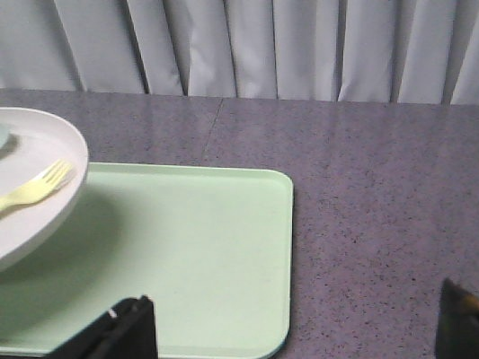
Please say whether the fork lies to the right of the robot's hand. Write 1 for yes and 0 for no.
0
Under 0.6 m from my fingertips to the tray @ [194, 238]? Write 1 for yes and 0 for no.
1
how far to the plate @ [42, 138] from the fingertips
Roughly 0.413 m
